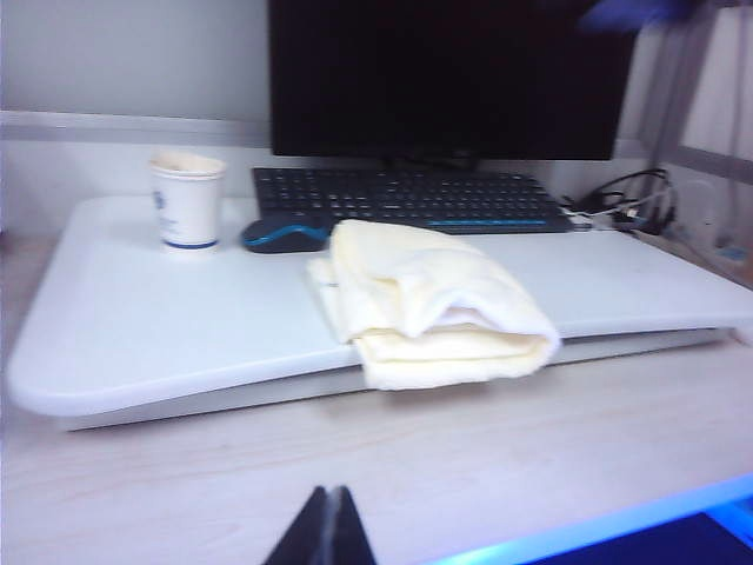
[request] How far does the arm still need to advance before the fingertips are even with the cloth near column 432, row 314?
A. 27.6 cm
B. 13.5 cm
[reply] A
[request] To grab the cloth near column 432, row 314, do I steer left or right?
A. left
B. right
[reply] B
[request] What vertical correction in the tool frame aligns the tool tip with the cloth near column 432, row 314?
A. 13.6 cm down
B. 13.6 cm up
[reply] A
